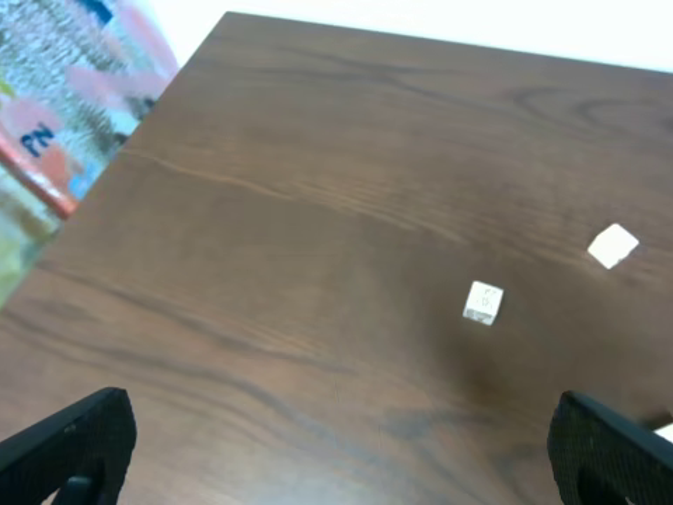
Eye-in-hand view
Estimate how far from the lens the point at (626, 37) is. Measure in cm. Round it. Roughly 61 cm.
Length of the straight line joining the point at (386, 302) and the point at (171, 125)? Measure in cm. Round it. The distance is about 42 cm.
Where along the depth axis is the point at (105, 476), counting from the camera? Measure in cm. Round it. Roughly 9 cm from the viewpoint.
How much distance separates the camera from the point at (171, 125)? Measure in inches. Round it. 26 in or so.
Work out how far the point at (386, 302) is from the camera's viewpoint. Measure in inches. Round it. Around 20 in.
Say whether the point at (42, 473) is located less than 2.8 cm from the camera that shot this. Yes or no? No.
